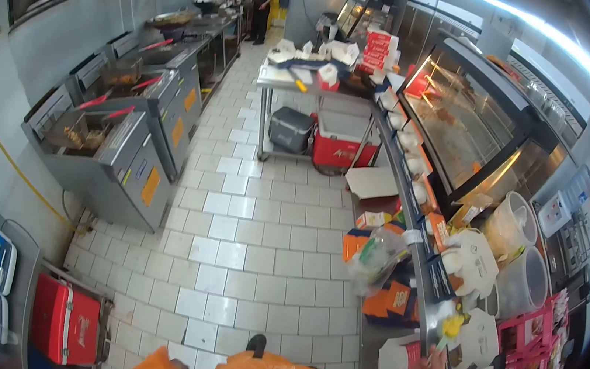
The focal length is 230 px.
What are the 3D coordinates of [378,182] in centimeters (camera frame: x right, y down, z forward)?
(70.3, -1.4, 181.7)

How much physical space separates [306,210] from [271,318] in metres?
0.885

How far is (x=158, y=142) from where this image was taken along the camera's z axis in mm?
1263

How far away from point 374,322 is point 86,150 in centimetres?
182.0

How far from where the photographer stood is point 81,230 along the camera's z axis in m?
1.175

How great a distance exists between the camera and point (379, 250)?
1087 mm

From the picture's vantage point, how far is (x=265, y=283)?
1405mm

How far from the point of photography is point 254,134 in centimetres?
214.4

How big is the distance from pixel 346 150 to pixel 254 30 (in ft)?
9.757

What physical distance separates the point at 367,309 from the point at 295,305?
50.2cm

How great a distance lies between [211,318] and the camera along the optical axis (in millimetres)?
1112

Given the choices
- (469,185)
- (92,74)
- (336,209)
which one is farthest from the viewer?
(336,209)

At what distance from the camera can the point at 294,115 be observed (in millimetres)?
1640

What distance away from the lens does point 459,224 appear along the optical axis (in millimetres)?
842

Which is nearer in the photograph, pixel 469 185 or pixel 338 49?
pixel 469 185

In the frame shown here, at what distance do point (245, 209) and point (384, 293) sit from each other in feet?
3.759

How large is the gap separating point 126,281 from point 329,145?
5.763 ft

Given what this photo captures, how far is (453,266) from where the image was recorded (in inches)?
26.02

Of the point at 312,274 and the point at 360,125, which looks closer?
the point at 312,274

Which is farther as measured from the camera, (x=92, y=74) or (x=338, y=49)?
(x=338, y=49)

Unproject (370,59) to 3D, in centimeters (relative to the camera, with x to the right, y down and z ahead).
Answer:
(58.2, -93.6, 146.3)

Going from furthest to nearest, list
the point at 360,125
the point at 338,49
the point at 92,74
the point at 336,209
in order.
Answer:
the point at 336,209
the point at 360,125
the point at 338,49
the point at 92,74

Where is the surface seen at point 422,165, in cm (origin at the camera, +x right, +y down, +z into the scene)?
(65.3, -9.1, 102.7)
